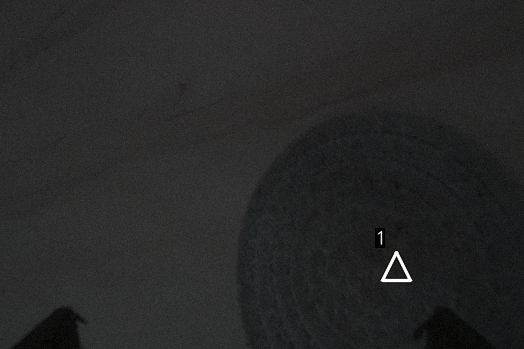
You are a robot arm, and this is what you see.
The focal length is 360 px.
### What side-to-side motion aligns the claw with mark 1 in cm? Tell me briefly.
From here, 5 cm right.

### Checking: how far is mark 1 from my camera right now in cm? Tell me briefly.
Estimated at 12 cm.

